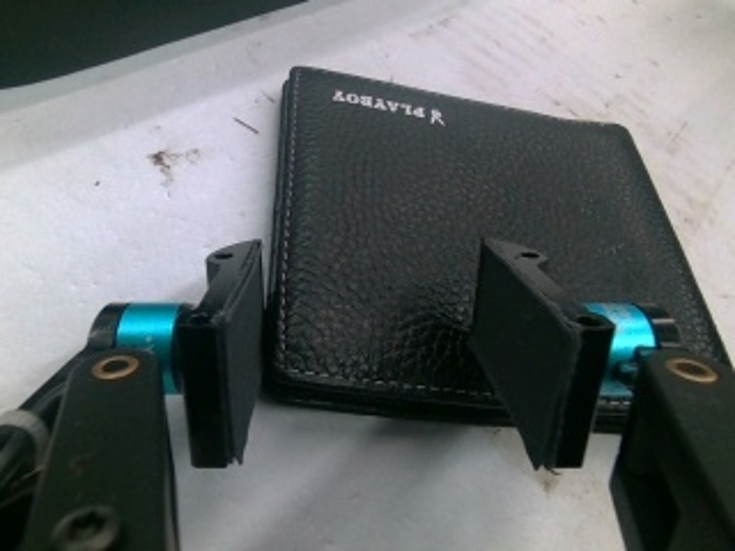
camera-to-black leather wallet at pixel (x=460, y=235) distance: 11.4 cm.
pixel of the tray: No tray visible.
far object the point at (x=497, y=125) vs the point at (x=446, y=42): The point at (x=446, y=42).
